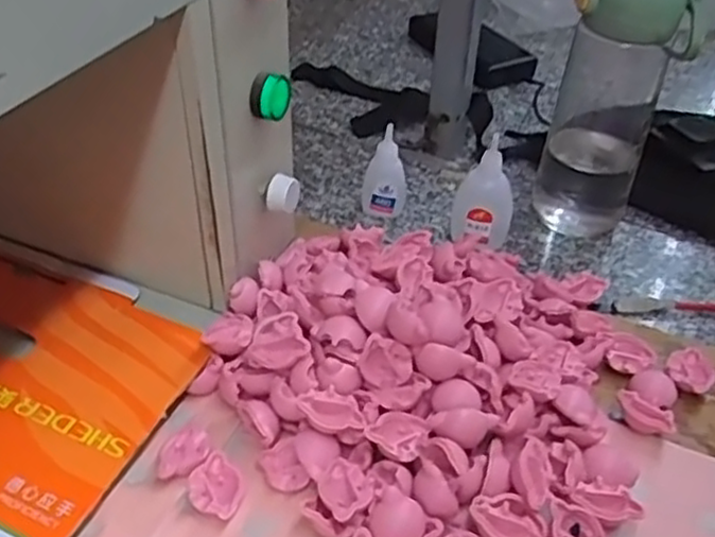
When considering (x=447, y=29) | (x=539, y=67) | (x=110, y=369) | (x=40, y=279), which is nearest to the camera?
(x=110, y=369)

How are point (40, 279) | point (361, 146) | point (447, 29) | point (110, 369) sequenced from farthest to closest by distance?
point (361, 146), point (447, 29), point (40, 279), point (110, 369)

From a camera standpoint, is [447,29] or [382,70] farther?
[382,70]

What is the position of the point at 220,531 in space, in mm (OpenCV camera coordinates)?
(-71, 137, 396)

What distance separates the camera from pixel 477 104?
2.151ft

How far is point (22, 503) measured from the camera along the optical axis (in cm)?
38.6

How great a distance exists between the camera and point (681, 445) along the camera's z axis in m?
0.448

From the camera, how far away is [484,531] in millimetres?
373

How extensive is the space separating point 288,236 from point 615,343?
0.243 metres

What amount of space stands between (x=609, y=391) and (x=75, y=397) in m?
0.320

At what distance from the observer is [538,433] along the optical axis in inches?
17.29

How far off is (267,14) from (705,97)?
50.1cm

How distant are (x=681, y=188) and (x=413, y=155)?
223mm

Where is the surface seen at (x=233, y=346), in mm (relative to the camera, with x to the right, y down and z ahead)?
(-73, 46, 452)

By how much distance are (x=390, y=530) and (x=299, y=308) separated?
0.139 metres

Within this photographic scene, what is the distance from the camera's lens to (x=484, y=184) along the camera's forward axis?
559 millimetres

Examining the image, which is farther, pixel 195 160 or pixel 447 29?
pixel 447 29

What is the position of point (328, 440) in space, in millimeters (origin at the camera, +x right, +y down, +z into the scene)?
(-16, 92, 408)

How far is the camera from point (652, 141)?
634 mm

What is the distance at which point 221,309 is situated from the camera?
496mm

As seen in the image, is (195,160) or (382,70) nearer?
(195,160)

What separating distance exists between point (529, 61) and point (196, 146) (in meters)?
0.449

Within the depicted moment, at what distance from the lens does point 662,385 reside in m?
0.469
